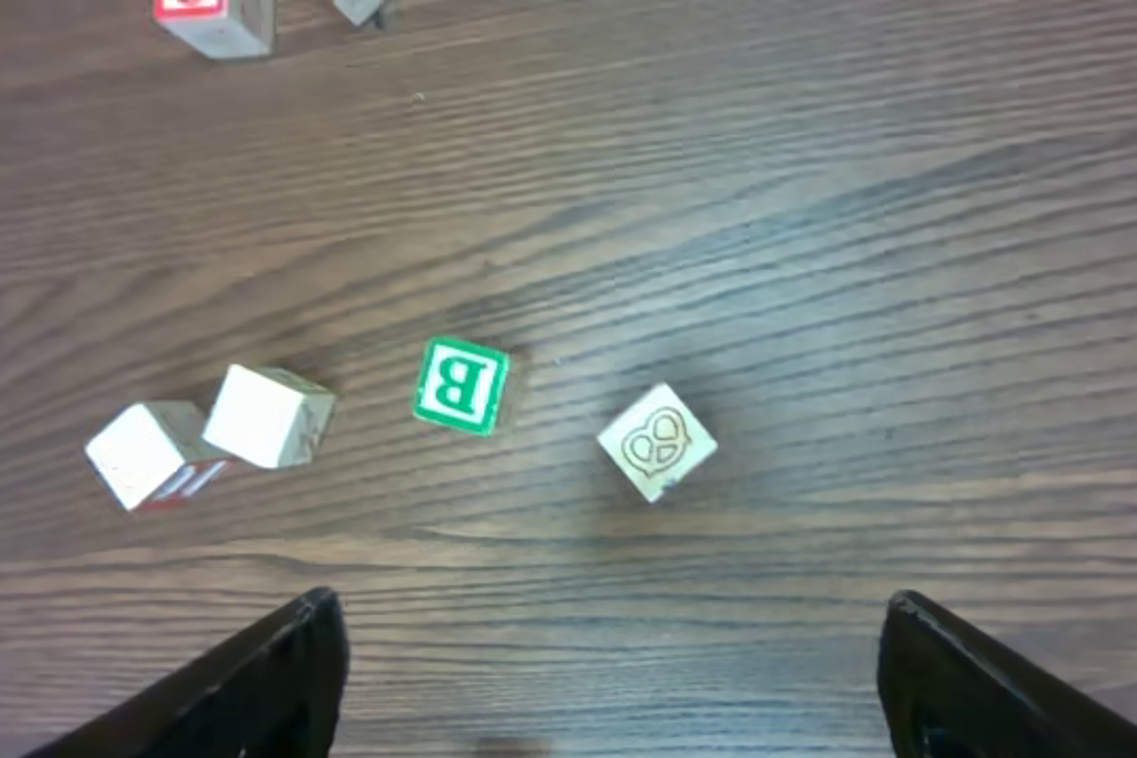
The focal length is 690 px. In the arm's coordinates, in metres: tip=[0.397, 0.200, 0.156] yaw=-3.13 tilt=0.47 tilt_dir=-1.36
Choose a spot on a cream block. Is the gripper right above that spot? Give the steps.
Cream block: pixel (657, 441)
Spot straight below the gripper: (651, 495)
Error right in the image ≈ 0.002 m
Error up in the image ≈ 0.018 m
Image right, in the arm's axes = (cos(yaw), sin(yaw)) = (cos(-3.13), sin(-3.13)) = (-1.000, -0.012)
Image up, in the arm's axes = (-sin(yaw), cos(yaw)) = (0.012, -1.000)
Move = error right × image right + error up × image up = 0.002 × (-1.000, -0.012) + 0.018 × (0.012, -1.000) = (-0.002, -0.018) m
Target = tip + move = (0.397, 0.200) + (-0.002, -0.018) = (0.395, 0.182) m
Length of the move = √((-0.002)² + (-0.018)²) = 0.018 m
Lined up (within 0.02 m)? 0.018 < 0.02, so yes
